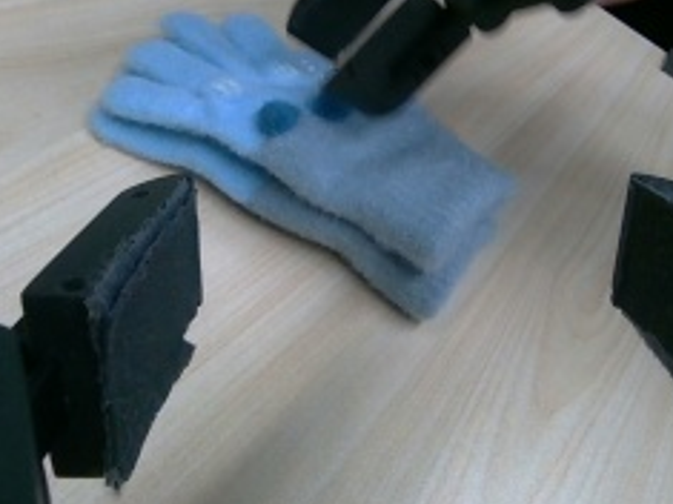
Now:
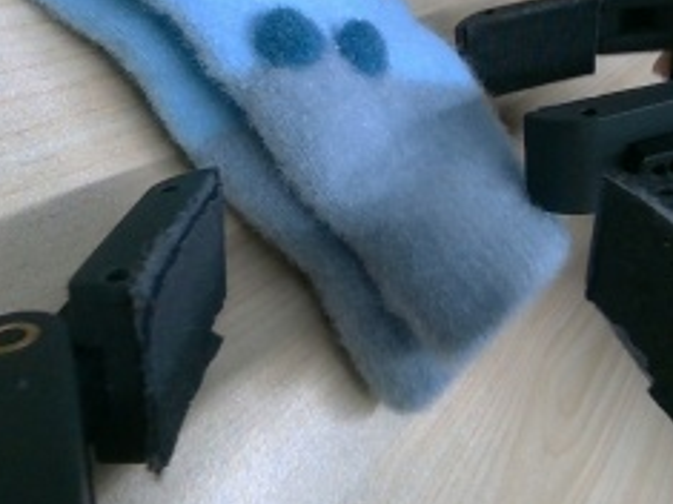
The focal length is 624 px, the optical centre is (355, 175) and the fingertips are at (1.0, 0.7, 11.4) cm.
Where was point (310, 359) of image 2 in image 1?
[361, 303]
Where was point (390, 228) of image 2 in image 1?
[366, 200]
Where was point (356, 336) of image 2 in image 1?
[379, 277]
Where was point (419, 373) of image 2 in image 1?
[425, 286]
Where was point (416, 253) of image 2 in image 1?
[386, 209]
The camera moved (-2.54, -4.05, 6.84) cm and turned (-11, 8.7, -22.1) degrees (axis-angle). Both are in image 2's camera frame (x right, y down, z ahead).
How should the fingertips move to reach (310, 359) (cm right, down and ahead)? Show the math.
In image 1: (361, 303)
Lens distortion: small
With the camera's turn undone = (361, 303) rotated by (11, -8.7, 22.1) degrees = (243, 160)
Disparity in y = 160 - 359 = -199 px
Pixels from centre = 160 - 175 = -15 px
Depth = (focal length × move down - pixels from centre × move ahead) / disparity = (624 × (-4.05) - (-15) × 6.84) / (-199) = (-2527.2 - (-102.6)) / (-199) = -2424.6 / (-199) = 12.2 cm
Right of the camera = (x - centre x) × depth / focal length = (310 - 355) × 12.2 / 624 = -0.9 cm
Down from the camera = (y - centre y) × depth / focal length = (359 - 175) × 12.2 / 624 = 3.6 cm
From the fingertips = (right, down, depth) - fingertips = (-0.9, 3.6, 12.2) - (1.0, 0.7, 11.4) = (-1.9, 2.9, 0.8) cm
Would the fingertips close on that exact spot? no
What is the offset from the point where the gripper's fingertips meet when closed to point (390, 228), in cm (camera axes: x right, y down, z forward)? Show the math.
In image 1: (366, 200)
Lens distortion: small
With the camera's turn undone = (366, 200) rotated by (11, -8.7, 22.1) degrees = (285, 66)
Disparity in y = 66 - 228 = -162 px
Pixels from centre = 66 - 175 = -109 px
Depth = (focal length × move down - pixels from centre × move ahead) / disparity = (624 × (-4.05) - (-109) × 6.84) / (-162) = (-2527.2 - (-745.56)) / (-162) = -1781.64 / (-162) = 11.0 cm
Right of the camera = (x - centre x) × depth / focal length = (390 - 355) × 11.0 / 624 = 0.6 cm
Down from the camera = (y - centre y) × depth / focal length = (228 - 175) × 11.0 / 624 = 0.9 cm
From the fingertips = (right, down, depth) - fingertips = (0.6, 0.9, 11.0) - (1.0, 0.7, 11.4) = (-0.4, 0.2, -0.4) cm
Would the fingertips close on that exact spot? yes
